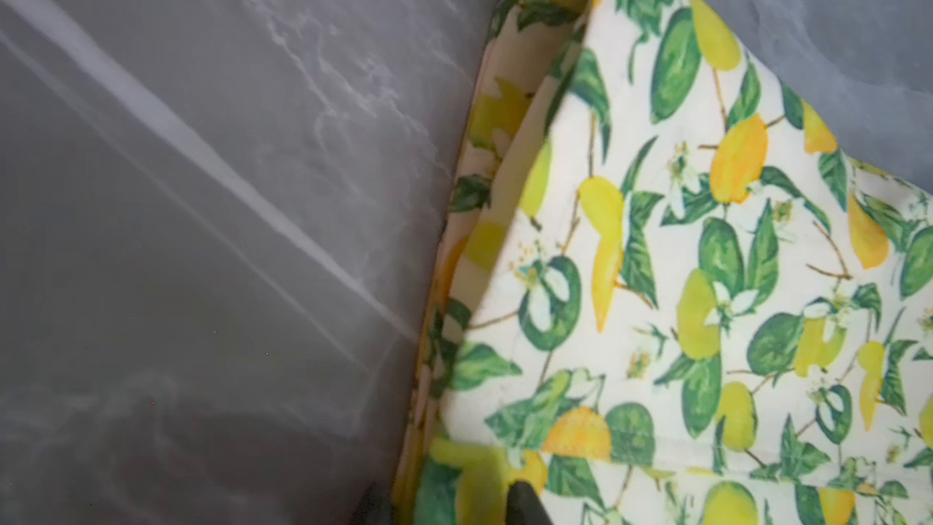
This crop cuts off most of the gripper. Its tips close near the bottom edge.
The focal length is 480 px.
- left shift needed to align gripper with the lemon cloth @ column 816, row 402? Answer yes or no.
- No
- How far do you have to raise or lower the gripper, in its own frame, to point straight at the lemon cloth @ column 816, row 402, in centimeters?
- The gripper should go 2.3cm down.
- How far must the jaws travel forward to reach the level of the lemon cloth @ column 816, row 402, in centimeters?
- 4.9cm or so.
